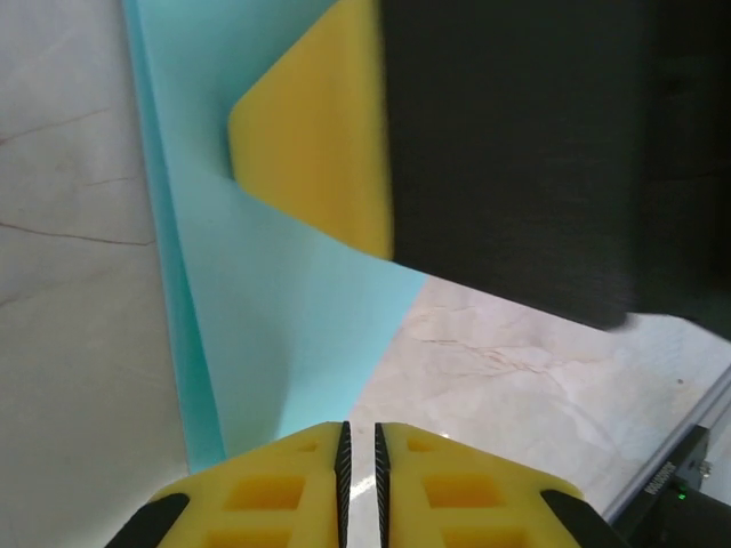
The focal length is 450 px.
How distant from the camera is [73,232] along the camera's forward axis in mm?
75

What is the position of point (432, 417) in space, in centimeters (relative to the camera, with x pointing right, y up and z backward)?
(2.4, -4.7, -14.7)

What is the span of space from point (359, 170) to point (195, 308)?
0.165ft

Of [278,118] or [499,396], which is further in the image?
[499,396]

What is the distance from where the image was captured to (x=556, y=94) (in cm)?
5.2

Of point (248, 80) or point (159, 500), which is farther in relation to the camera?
point (248, 80)

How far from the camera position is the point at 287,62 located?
0.218 ft

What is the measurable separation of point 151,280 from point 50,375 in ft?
0.075

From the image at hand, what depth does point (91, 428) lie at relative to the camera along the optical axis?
8.2 cm

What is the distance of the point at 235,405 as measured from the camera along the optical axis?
0.101m

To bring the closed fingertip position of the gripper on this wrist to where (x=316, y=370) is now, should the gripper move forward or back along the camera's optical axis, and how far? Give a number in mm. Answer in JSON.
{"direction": "forward", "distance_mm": 21}

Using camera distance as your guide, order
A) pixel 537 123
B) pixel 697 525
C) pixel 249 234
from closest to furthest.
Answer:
pixel 537 123
pixel 249 234
pixel 697 525

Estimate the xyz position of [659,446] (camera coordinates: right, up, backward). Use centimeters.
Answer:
(22.3, -12.7, -32.9)

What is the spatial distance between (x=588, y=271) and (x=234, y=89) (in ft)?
0.236

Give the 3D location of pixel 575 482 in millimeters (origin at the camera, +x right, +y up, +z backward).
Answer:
(115, -110, -236)

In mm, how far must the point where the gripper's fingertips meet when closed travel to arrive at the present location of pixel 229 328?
38

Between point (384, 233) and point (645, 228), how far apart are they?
0.117 ft

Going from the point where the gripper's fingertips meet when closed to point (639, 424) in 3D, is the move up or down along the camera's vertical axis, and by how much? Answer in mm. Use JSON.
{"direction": "down", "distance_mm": 61}

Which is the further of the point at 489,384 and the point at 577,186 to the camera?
the point at 489,384

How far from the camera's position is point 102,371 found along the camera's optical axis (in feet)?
0.269

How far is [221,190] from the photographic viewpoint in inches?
3.54

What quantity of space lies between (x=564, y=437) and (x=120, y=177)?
0.725 ft

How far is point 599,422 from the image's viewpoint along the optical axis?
242 millimetres

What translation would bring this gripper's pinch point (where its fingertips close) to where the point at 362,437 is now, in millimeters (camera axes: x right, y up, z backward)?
(0, -11, -36)

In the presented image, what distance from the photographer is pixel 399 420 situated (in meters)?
0.137

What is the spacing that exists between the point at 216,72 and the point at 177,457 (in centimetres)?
7.9

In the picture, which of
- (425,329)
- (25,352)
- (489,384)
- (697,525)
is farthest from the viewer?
(697,525)
